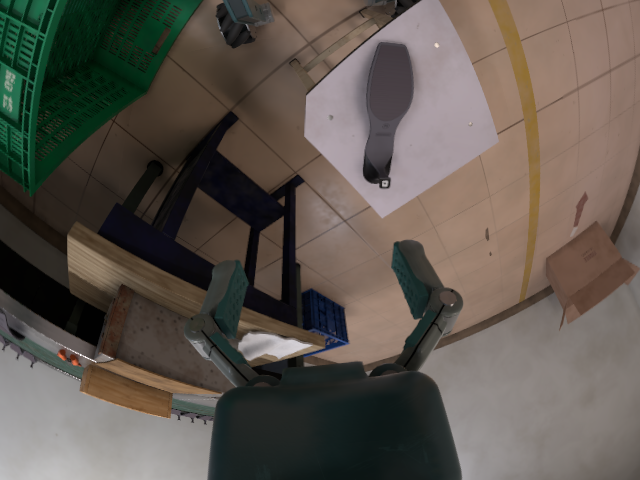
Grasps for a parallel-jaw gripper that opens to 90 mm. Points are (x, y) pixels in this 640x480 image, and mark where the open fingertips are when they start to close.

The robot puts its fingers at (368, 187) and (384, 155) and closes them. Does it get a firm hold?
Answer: Yes

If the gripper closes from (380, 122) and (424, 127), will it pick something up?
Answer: No

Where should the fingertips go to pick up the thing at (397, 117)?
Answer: [[357, 118], [404, 121]]

